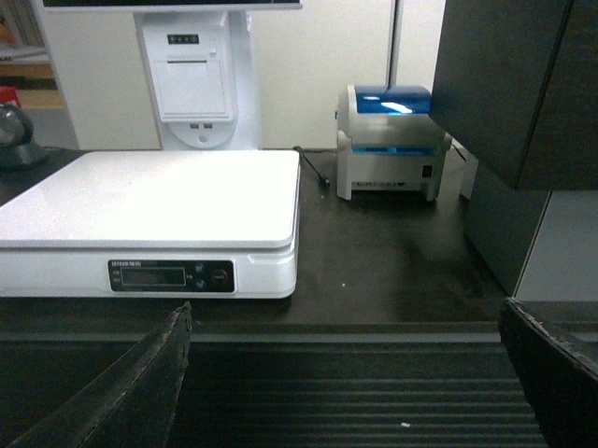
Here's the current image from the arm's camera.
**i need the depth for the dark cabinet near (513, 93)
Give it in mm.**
The dark cabinet near (513, 93) appears at a camera distance of 307 mm.

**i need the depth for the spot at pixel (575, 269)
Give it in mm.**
The spot at pixel (575, 269) appears at a camera distance of 397 mm.

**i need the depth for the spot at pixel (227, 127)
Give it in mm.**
The spot at pixel (227, 127) appears at a camera distance of 667 mm.

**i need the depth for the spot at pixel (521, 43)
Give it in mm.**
The spot at pixel (521, 43) appears at a camera distance of 293 mm.

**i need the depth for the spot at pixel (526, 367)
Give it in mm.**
The spot at pixel (526, 367) appears at a camera distance of 87 mm.

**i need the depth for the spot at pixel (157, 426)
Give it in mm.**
The spot at pixel (157, 426) appears at a camera distance of 82 mm.

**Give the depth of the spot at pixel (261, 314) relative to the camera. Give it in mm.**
From where the picture was taken, the spot at pixel (261, 314) is about 411 mm away.

